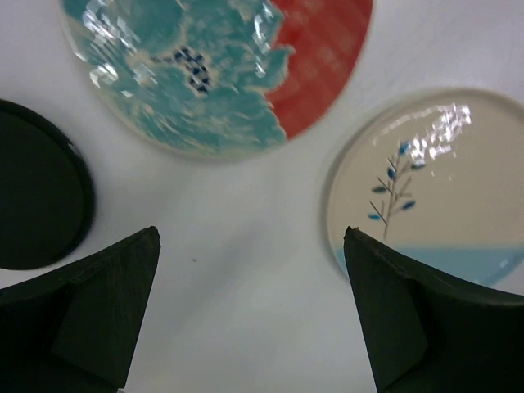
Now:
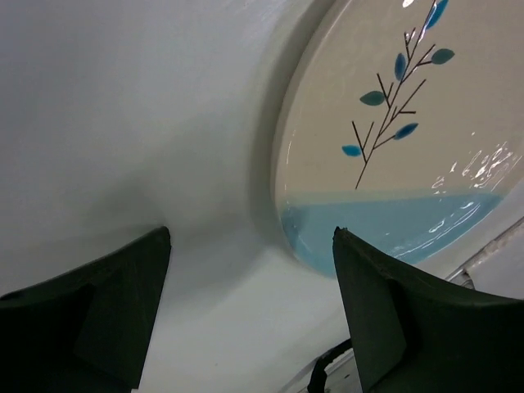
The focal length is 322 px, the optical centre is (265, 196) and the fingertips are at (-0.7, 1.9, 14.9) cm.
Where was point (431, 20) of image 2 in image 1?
[401, 151]
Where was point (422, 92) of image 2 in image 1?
[411, 184]
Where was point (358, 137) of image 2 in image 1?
[376, 209]
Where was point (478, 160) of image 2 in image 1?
[485, 223]
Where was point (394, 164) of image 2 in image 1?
[408, 225]
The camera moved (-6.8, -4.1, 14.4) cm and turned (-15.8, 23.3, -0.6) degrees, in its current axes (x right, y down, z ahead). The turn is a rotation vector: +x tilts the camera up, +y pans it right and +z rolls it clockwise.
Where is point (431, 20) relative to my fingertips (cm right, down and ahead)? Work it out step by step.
Same point in image 1: (401, 151)
Lens distortion: small
With the camera's turn undone = (401, 151) rotated by (15.8, -23.3, 0.6) degrees = (268, 62)
Parallax in x = 268 - 431 = -163 px
Pixels from centre = 268 - 265 = 3 px
Depth = (focal length * move right - pixels from centre * move ahead) / parallax = (322 * (-6.8) - 3 * 14.4) / (-163) = (-2189.6 - 43.2) / (-163) = -2232.8 / (-163) = 13.7 cm
Right of the camera ~ 7.2 cm
Down from the camera ~ -7.6 cm
Offset = (right, down, depth) - fingertips = (7.2, -7.6, 13.7) - (-0.7, 1.9, 14.9) = (7.9, -9.5, -1.2) cm
Between the fingers? no
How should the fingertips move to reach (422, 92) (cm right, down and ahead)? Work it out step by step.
Same point in image 1: (411, 184)
Lens distortion: small
With the camera's turn undone = (411, 184) rotated by (15.8, -23.3, 0.6) degrees = (274, 97)
Parallax in x = 274 - 422 = -148 px
Pixels from centre = 274 - 265 = 9 px
Depth = (focal length * move right - pixels from centre * move ahead) / parallax = (322 * (-6.8) - 9 * 14.4) / (-148) = (-2189.6 - 129.6) / (-148) = -2319.2 / (-148) = 15.7 cm
Right of the camera = (x - centre x) * depth / focal length = (422 - 265) * 15.7 / 322 = 7.7 cm
Down from the camera = (y - centre y) * depth / focal length = (92 - 196) * 15.7 / 322 = -5.1 cm
Offset = (right, down, depth) - fingertips = (7.7, -5.1, 15.7) - (-0.7, 1.9, 14.9) = (8.4, -7.0, 0.8) cm
Between the fingers? no
